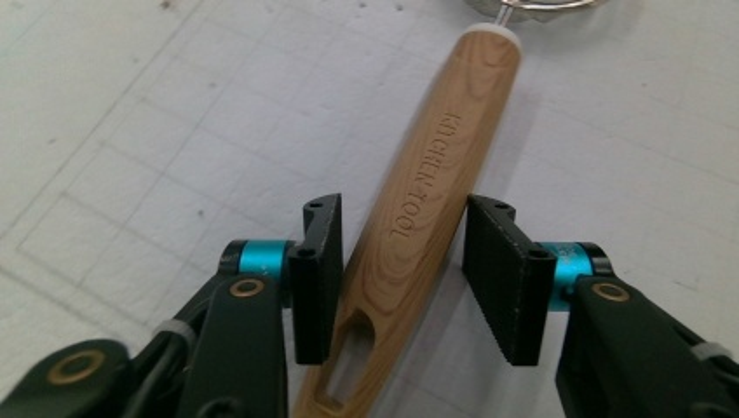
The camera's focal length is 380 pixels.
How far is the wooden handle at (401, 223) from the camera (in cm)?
8.9
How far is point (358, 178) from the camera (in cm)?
12.1
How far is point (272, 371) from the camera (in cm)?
4.8
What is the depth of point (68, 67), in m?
0.136
